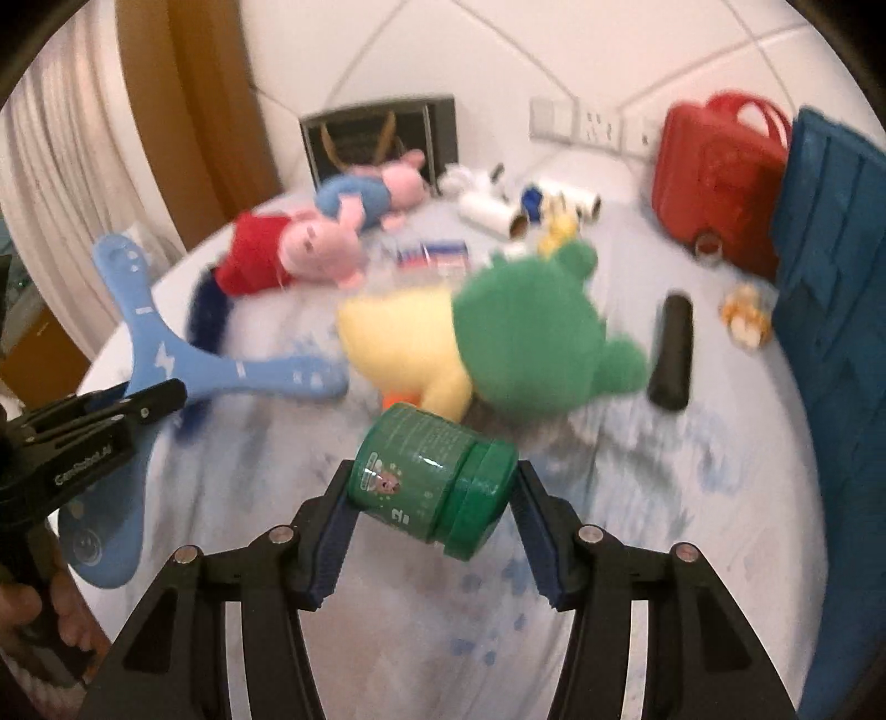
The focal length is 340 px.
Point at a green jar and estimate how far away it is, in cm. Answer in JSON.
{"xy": [426, 476], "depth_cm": 9.9}
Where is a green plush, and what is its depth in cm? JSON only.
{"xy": [536, 351], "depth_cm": 19.4}
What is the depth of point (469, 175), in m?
0.47
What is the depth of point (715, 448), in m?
0.21
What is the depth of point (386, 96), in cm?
50.0
